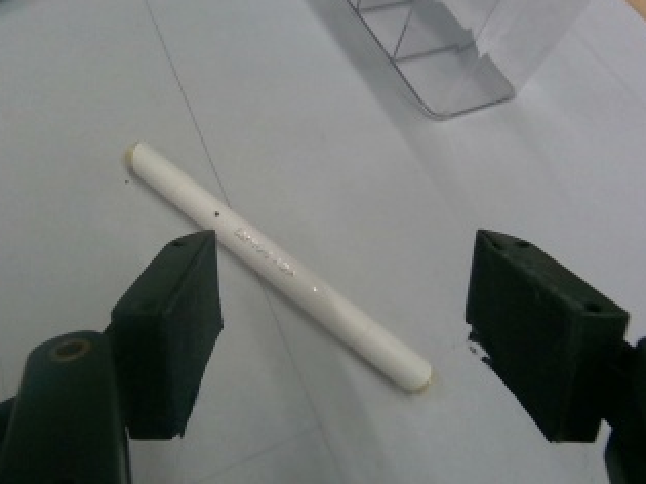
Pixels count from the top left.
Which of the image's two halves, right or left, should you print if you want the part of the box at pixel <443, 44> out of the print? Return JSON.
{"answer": "left"}
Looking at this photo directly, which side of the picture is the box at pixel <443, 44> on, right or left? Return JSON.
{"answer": "right"}
